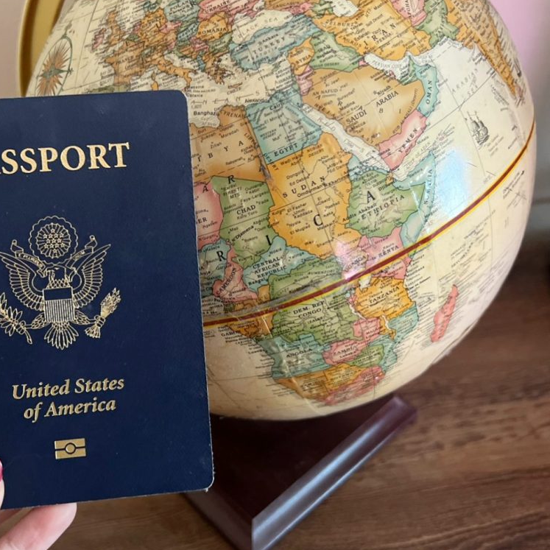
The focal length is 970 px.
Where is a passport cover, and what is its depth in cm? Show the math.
Location: (59, 294)
Edges: (26, 100), (94, 498)
Size in pixels = sqrt((94 - 26)^2 + (498 - 100)^2) = 404 px
True size: about 13.2 cm
Depth = focal length * true size / size in pixels = 970 * 13.2 / 404 = 31.7 cm
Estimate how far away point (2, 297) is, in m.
0.318
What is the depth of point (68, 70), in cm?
35.2
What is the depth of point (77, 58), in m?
0.351
